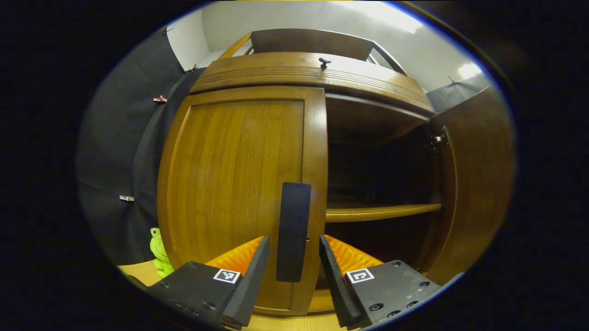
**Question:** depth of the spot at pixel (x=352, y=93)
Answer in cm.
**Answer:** 22.6 centimetres.

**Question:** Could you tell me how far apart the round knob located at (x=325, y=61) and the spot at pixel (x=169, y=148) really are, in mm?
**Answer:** 348 millimetres.

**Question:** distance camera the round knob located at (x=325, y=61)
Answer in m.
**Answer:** 0.219 metres.

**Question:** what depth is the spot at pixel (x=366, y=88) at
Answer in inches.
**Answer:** 8.6 inches.

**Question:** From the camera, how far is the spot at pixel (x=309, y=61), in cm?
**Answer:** 23.7 centimetres.

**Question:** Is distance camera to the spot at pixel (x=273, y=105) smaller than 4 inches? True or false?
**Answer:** False.

